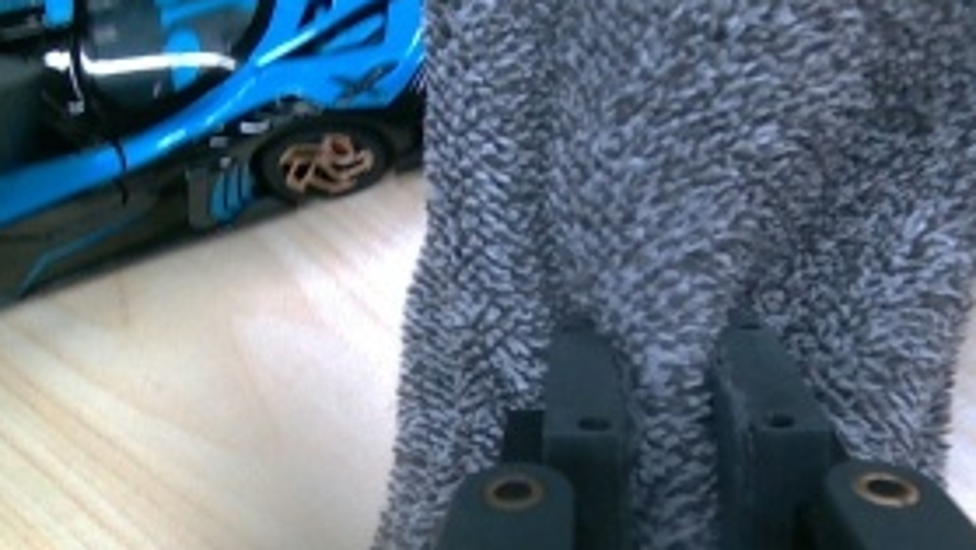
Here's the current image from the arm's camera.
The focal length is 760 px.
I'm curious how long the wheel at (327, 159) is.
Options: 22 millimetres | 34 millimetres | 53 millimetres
22 millimetres
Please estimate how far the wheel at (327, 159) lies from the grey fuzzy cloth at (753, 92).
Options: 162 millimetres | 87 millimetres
87 millimetres
